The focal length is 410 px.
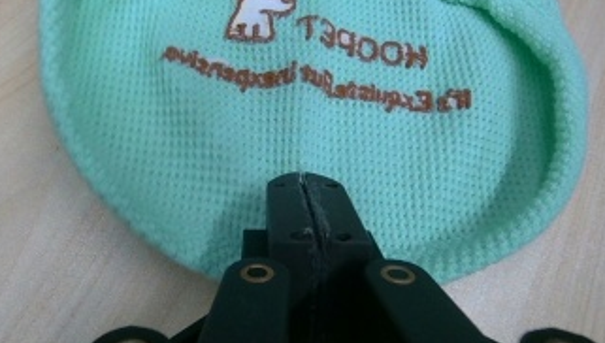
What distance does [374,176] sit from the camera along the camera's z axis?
0.336 feet

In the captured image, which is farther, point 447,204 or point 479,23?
point 479,23

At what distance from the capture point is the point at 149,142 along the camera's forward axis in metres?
0.095

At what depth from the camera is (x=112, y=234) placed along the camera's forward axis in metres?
0.103

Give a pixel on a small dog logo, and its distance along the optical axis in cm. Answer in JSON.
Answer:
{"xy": [261, 6], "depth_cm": 13.2}

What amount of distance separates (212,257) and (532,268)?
9.3 centimetres

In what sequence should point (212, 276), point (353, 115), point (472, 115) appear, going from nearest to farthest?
point (212, 276), point (353, 115), point (472, 115)

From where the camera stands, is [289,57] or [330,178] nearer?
[330,178]

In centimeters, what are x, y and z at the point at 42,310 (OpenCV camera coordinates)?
(-6.5, 3.5, 9.6)

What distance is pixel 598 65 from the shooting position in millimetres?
153

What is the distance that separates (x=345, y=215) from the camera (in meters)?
0.084

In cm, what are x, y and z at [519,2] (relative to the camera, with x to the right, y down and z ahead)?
(6.8, -5.3, 13.7)

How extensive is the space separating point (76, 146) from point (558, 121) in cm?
14.0

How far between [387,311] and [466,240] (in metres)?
0.066

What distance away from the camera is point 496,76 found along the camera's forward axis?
0.136 meters

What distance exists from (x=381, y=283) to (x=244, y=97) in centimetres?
5.8

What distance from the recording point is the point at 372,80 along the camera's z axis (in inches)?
5.17

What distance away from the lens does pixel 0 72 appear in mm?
114
